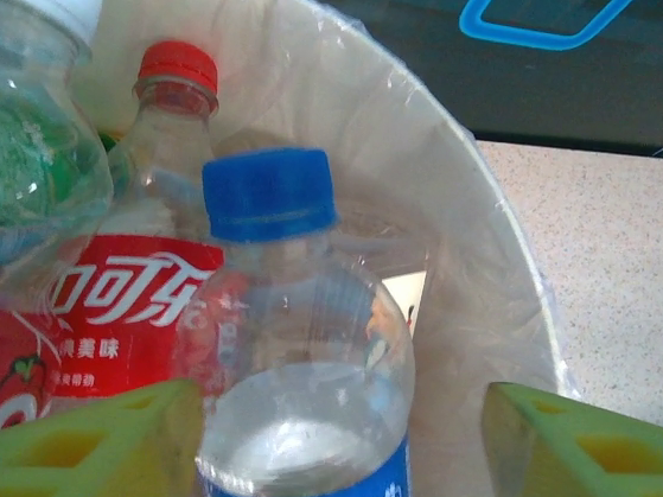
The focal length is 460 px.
Depth estimate for the spot at pixel 352,233, please. Measure in centimeters. Just the number.
18.9
depth of the spot at pixel 517,227
Measure in centimeters. Just the number.
14.6
Give me the depth of the spot at pixel 190,17. Measure in centimeters. Just the number.
16.0
Which one's further back, the spot at pixel 212,440 or the spot at pixel 148,344?
spot at pixel 148,344
What's the z-distance of the spot at pixel 91,452 from the camera (centimeters)? Just the number.
6.6
How far into the scene is the spot at pixel 131,370, counting from the camera (centimeters)? Just the number.
12.5
Say how far the spot at pixel 212,440 is from the spot at pixel 352,233. Measure in centimeters. Just the number.
10.5
